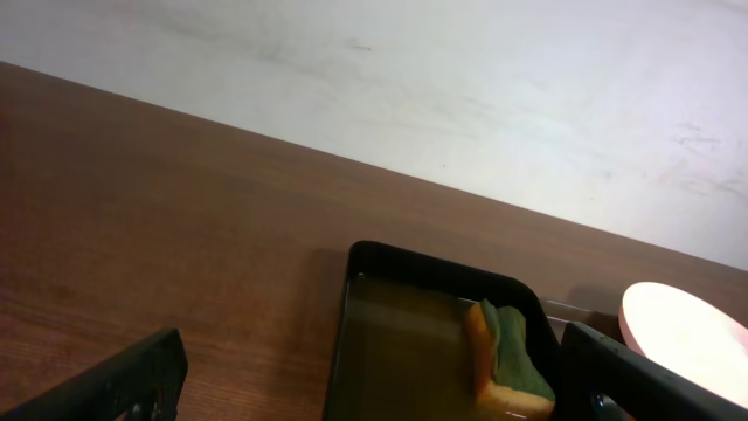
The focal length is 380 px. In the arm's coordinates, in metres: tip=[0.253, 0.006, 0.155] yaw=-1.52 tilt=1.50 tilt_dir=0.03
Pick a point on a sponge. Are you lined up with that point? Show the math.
Sponge: pixel (508, 368)
Where the gripper would land if lowered vertically: below the image
Error right in the image ≈ 0.152 m
Error up in the image ≈ 0.129 m
Image right, in the arm's axes = (cos(yaw), sin(yaw)) = (cos(-1.52), sin(-1.52)) = (0.051, -0.999)
Image up, in the arm's axes = (-sin(yaw), cos(yaw)) = (0.999, 0.051)
Move = error right × image right + error up × image up = 0.152 × (0.051, -0.999) + 0.129 × (0.999, 0.051) = (0.137, -0.145) m
Goal = tip + move = (0.253, 0.006) + (0.137, -0.145) = (0.390, -0.139) m
Length of the move = √(0.137² + (-0.145)²) = 0.199 m
Lined up (within 0.02 m)? 0.199 ≥ 0.02, so no
